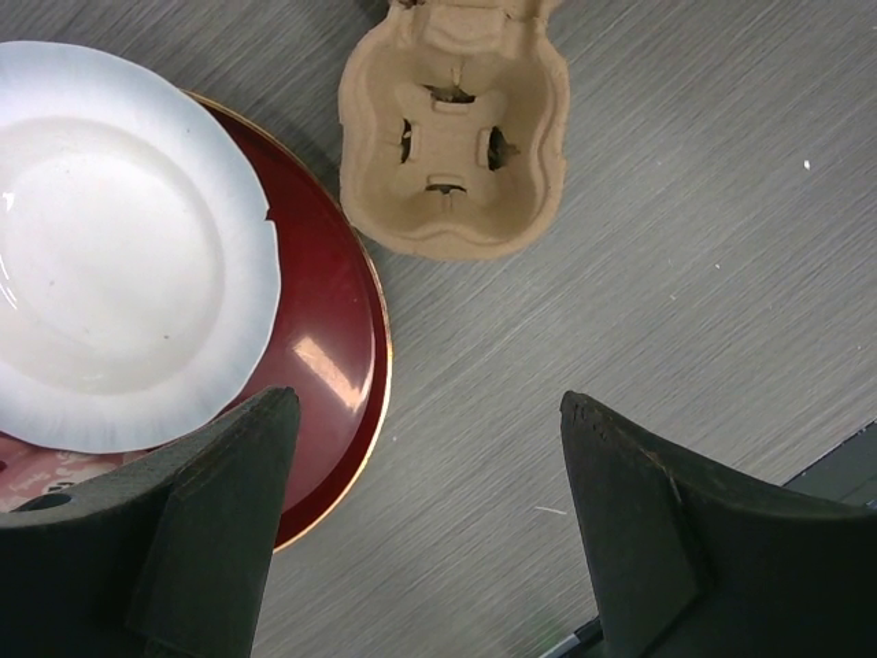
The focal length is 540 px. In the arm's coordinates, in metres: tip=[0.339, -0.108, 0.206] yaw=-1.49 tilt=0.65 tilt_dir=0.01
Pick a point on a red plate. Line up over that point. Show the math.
Red plate: at (330, 352)
Where the gripper would land: (412, 292)
Error right in the image ≈ -0.051 m
Error up in the image ≈ -0.037 m
Image right, in the arm's axes = (cos(yaw), sin(yaw)) = (cos(-1.49), sin(-1.49)) = (0.081, -0.997)
Image up, in the arm's axes = (-sin(yaw), cos(yaw)) = (0.997, 0.081)
Move = error right × image right + error up × image up = -0.051 × (0.081, -0.997) + (-0.037) × (0.997, 0.081) = (-0.041, 0.048) m
Goal = tip + move = (0.339, -0.108) + (-0.041, 0.048) = (0.298, -0.060) m
Length of the move = √((-0.041)² + 0.048²) = 0.063 m
Already lined up (within 0.02 m)? 0.063 ≥ 0.02, so no
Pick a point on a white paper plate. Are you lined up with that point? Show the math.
White paper plate: at (141, 266)
Where the gripper would land: (412, 292)
Error right in the image ≈ -0.154 m
Error up in the image ≈ 0.018 m
Image right, in the arm's axes = (cos(yaw), sin(yaw)) = (cos(-1.49), sin(-1.49)) = (0.081, -0.997)
Image up, in the arm's axes = (-sin(yaw), cos(yaw)) = (0.997, 0.081)
Move = error right × image right + error up × image up = -0.154 × (0.081, -0.997) + 0.018 × (0.997, 0.081) = (0.005, 0.155) m
Goal = tip + move = (0.339, -0.108) + (0.005, 0.155) = (0.344, 0.047) m
Length of the move = √(0.005² + 0.155²) = 0.155 m
Lined up (within 0.02 m)? 0.155 ≥ 0.02, so no
